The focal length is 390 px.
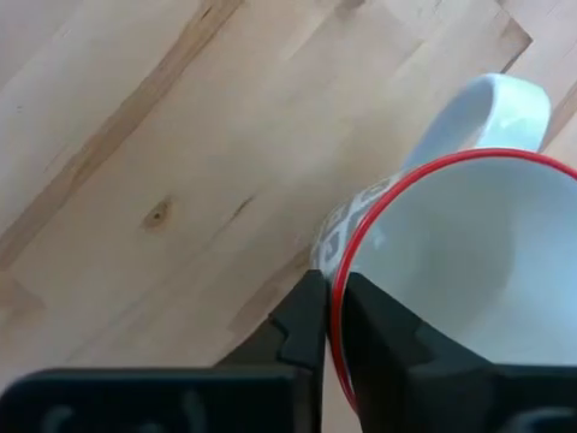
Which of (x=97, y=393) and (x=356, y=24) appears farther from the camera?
(x=356, y=24)

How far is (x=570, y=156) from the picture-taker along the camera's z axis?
0.822 ft

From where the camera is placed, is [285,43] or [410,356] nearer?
[410,356]

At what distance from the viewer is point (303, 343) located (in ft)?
0.214

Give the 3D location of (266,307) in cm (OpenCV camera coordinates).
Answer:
(-1.3, 5.3, 22.5)

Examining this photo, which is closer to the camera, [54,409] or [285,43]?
[54,409]

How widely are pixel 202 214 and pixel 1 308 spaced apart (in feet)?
0.387

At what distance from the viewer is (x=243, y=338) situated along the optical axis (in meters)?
0.223

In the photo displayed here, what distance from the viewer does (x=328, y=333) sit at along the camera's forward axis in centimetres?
9.4

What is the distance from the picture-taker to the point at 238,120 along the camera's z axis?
22.9cm

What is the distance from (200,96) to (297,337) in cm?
19.1

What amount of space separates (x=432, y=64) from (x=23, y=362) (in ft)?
0.964

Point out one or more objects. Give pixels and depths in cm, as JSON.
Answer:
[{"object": "white red-rimmed ceramic mug", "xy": [487, 266], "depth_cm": 13.7}]

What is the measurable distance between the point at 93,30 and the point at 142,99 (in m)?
0.047

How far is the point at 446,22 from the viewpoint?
0.246 m

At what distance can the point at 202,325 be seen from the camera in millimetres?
221

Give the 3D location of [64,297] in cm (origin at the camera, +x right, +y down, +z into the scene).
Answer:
(-12.3, 4.5, 21.4)

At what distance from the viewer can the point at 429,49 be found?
0.244 metres
